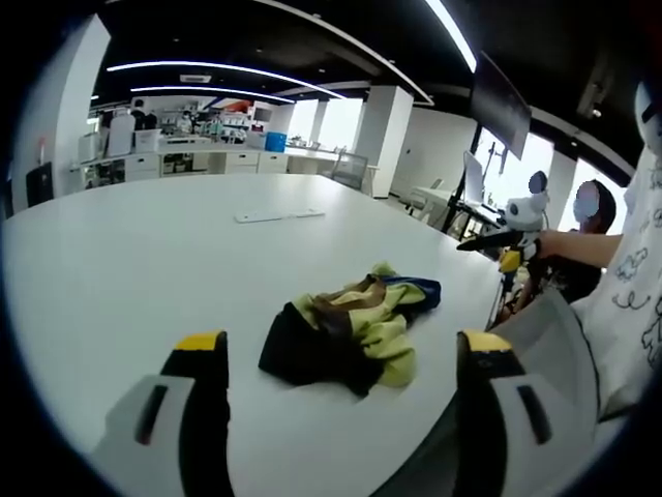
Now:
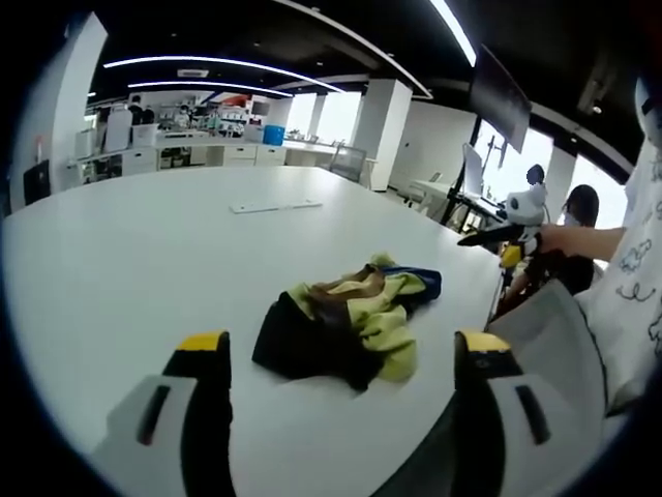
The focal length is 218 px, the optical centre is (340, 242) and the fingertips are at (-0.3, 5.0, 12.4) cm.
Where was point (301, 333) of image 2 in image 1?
[305, 342]
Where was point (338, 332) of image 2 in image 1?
[340, 341]
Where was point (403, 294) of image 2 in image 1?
[404, 304]
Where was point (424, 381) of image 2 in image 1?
[422, 388]
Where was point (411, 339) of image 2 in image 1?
[409, 347]
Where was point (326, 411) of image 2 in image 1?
[328, 416]
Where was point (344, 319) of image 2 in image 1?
[347, 329]
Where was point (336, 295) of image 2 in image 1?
[338, 306]
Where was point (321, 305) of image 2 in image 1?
[324, 316]
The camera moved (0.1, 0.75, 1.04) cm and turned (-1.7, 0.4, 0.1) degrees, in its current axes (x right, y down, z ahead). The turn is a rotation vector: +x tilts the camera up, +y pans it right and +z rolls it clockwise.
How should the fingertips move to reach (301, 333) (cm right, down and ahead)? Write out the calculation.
Same point in image 1: (305, 342)
Lens distortion: small
With the camera's turn undone = (305, 342) rotated by (1.7, -0.4, -0.1) degrees = (304, 334)
Shift in x = 304 - 301 = 3 px, too small to triangulate
Estimated depth ≈ 22.1 cm
Right of the camera ≈ -4.2 cm
Down from the camera ≈ 10.0 cm
From the fingertips = (right, down, depth) - fingertips = (-4.2, 10.0, 22.1) - (-0.3, 5.0, 12.4) = (-3.9, 5.0, 9.7) cm
If I closed now, would that point be between the fingertips? no
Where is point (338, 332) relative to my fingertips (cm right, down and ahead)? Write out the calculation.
Same point in image 1: (340, 341)
Lens distortion: small
With the camera's turn undone = (340, 341) rotated by (1.7, -0.4, -0.1) degrees = (339, 333)
Shift in x = 339 - 338 = 1 px, too small to triangulate
Estimated depth ≈ 21.2 cm
Right of the camera ≈ -0.2 cm
Down from the camera ≈ 9.3 cm
From the fingertips = (right, down, depth) - fingertips = (-0.2, 9.3, 21.2) - (-0.3, 5.0, 12.4) = (0.1, 4.3, 8.8) cm
If I closed now, would that point be between the fingertips? no
